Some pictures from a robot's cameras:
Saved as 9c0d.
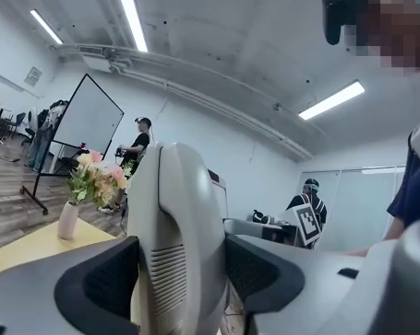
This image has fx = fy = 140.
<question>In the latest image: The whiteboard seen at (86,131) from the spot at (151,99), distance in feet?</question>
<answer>Approximately 7.2 ft.</answer>
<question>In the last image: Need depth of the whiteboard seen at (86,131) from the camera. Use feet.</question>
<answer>Approximately 4.9 ft.</answer>
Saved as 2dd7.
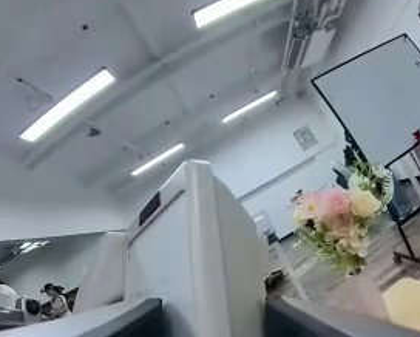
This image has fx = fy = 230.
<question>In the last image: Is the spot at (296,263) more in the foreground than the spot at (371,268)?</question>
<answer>No.</answer>
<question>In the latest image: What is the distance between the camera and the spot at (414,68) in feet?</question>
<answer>Approximately 5.5 ft.</answer>
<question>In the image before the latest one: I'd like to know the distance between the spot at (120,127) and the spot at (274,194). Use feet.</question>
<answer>Approximately 14.3 ft.</answer>
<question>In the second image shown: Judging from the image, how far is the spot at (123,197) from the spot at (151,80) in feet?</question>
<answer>Approximately 12.4 ft.</answer>
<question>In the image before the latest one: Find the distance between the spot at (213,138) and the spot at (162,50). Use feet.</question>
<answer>Approximately 8.7 ft.</answer>
